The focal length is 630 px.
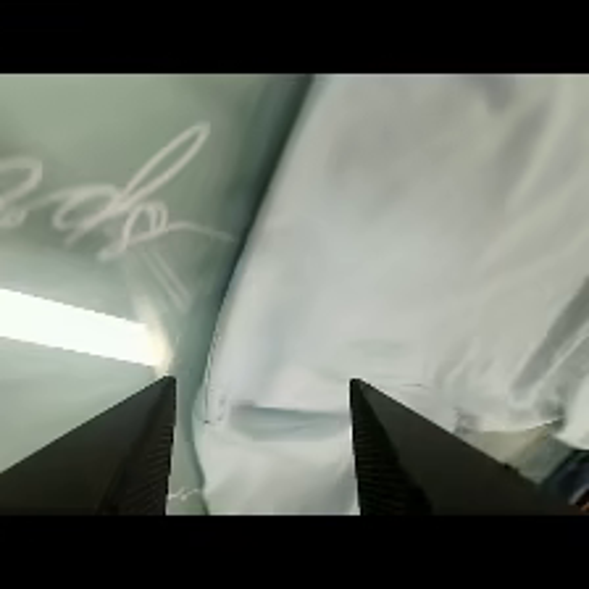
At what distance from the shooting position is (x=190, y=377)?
0.222 metres

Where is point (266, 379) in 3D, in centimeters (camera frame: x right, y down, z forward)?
(-0.3, 3.0, 24.9)

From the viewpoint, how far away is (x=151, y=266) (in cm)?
18.1

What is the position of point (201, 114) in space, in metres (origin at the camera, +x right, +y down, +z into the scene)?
(-0.019, -0.049, 0.161)

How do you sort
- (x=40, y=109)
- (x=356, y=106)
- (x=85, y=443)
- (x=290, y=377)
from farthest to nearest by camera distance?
(x=290, y=377) → (x=356, y=106) → (x=40, y=109) → (x=85, y=443)

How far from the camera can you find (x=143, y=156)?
0.519 ft

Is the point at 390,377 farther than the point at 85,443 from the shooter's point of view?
Yes

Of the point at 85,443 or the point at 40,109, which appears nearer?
the point at 85,443

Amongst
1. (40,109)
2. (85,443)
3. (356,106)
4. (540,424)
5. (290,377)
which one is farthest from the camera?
(540,424)

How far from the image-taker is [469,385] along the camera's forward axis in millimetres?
384

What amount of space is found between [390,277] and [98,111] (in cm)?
14.9

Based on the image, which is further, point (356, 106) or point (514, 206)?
point (514, 206)

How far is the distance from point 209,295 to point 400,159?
8.2cm

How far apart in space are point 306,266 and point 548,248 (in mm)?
173

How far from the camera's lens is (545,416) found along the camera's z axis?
513 millimetres

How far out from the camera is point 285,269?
21.9 centimetres

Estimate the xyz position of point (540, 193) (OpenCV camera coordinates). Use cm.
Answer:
(12.3, -5.2, 29.3)

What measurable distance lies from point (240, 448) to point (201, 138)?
0.147 m

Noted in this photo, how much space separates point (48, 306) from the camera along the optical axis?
0.169 m

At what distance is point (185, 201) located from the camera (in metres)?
0.174

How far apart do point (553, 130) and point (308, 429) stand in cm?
17.0

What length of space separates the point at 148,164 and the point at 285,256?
0.221ft

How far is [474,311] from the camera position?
0.329 meters
